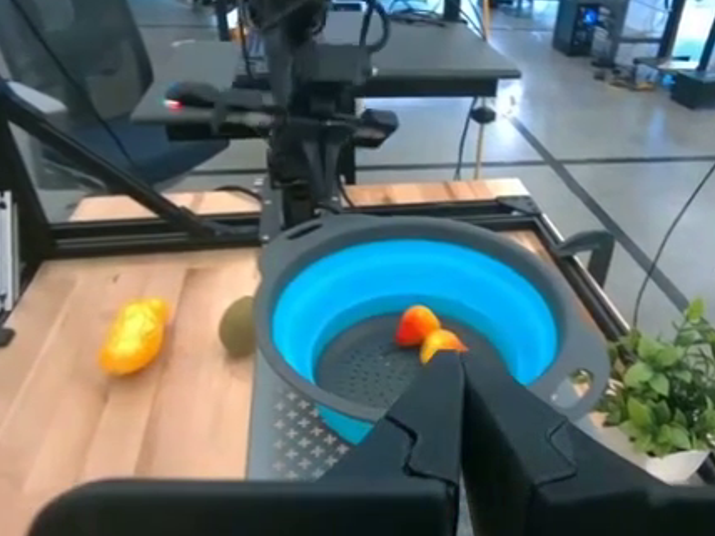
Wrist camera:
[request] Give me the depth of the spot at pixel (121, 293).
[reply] 28.9 inches.
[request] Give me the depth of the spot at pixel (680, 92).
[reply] 156.6 inches.
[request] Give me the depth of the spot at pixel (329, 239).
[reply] 15.7 inches.
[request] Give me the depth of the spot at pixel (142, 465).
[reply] 20.3 inches.
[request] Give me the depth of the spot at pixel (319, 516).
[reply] 1.3 inches.
